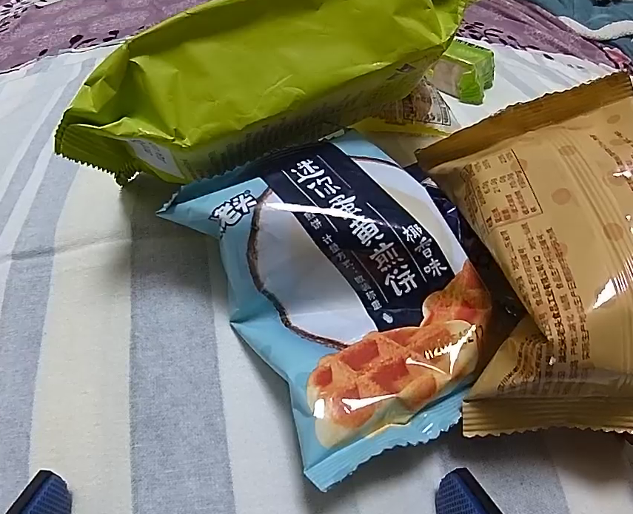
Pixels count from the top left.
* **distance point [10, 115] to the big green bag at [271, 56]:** 237mm
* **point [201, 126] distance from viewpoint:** 119mm
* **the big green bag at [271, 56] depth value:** 123mm
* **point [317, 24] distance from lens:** 124mm
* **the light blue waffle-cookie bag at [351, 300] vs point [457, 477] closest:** Point [457, 477]
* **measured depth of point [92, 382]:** 118mm
